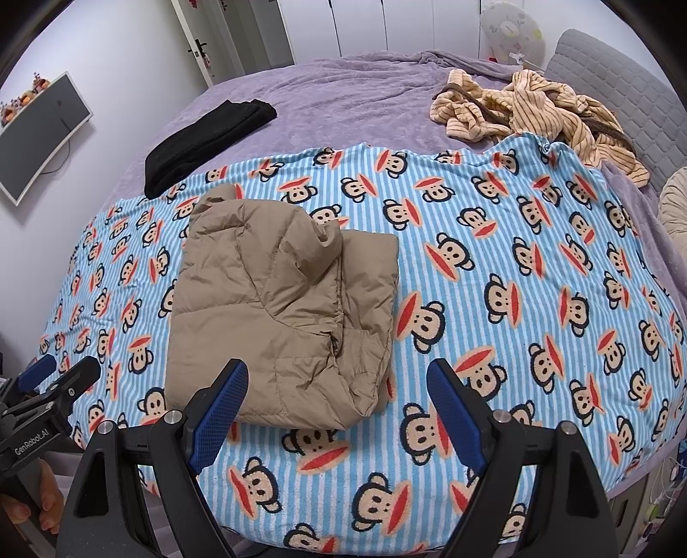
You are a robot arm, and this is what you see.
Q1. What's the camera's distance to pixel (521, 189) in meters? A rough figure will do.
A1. 0.41 m

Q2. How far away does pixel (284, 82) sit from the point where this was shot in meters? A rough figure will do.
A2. 0.87 m

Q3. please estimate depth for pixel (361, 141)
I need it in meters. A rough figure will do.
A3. 0.58 m

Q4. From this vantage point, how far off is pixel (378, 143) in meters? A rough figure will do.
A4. 0.57 m

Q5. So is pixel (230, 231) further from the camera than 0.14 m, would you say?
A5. yes

